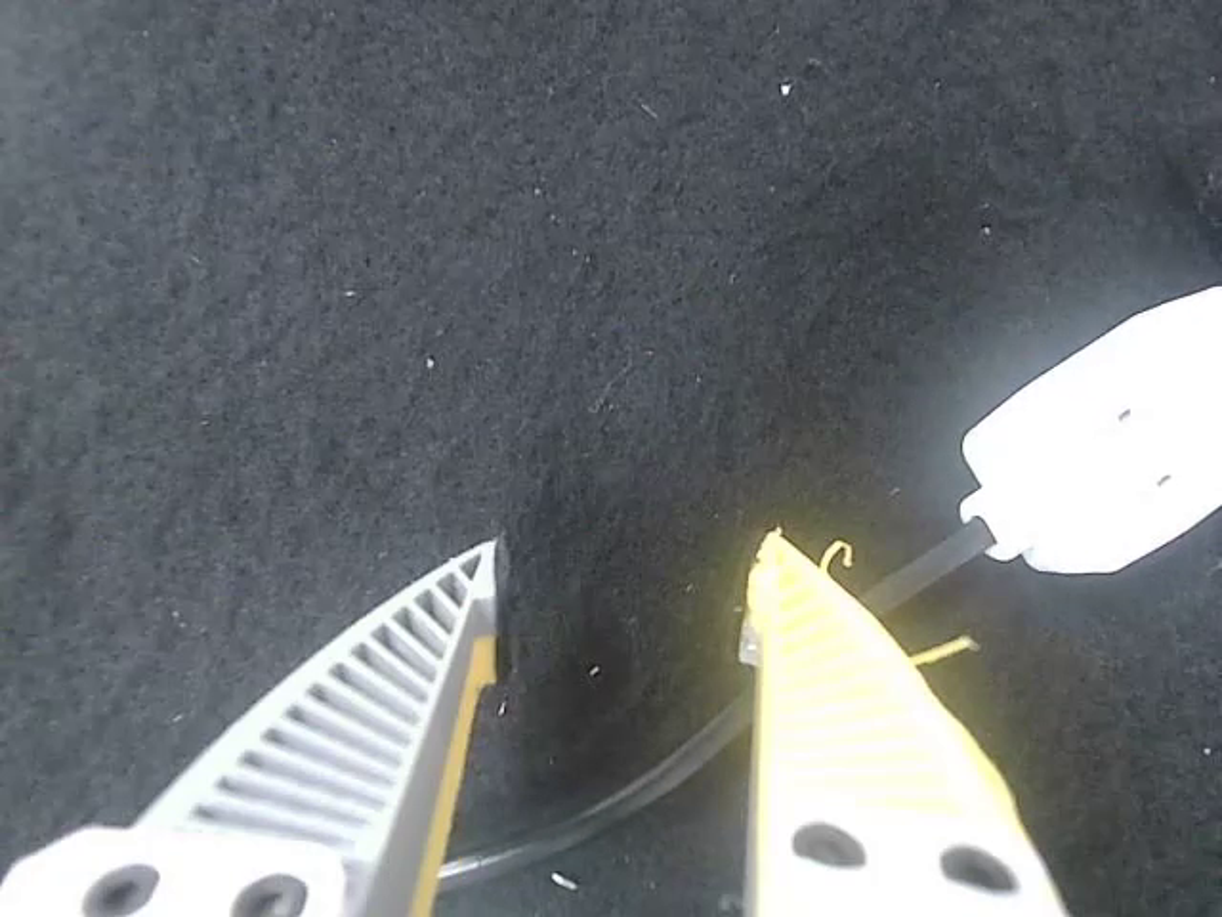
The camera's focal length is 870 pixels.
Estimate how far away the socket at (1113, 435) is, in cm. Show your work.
Actual size ≈ 3.4 cm
Opposite edges: (1064, 362), (1180, 535)
Apparent size = √((1180 - 1064)² + (535 - 362)²) = 208 px
Distance from the camera = focal length × actual size / apparent size = 870 × 3.4 / 208 = 14.2 cm
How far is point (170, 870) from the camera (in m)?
0.069
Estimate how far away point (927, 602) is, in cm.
14.9
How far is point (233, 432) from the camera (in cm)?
14.4
